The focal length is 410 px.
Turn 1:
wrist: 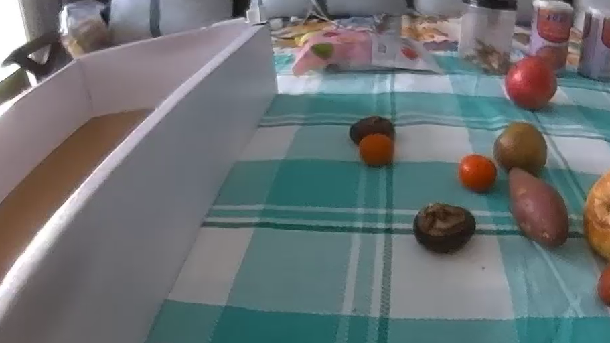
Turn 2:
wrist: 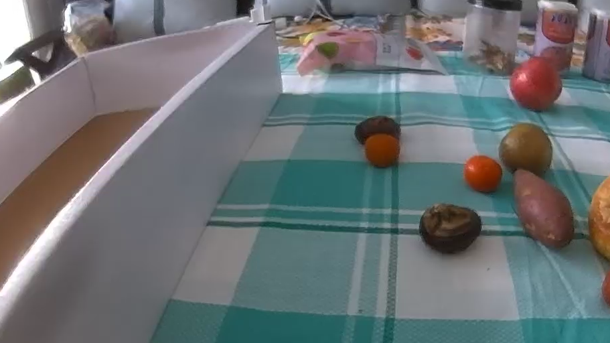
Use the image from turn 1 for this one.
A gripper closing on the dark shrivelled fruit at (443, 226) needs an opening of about 4 centimeters.
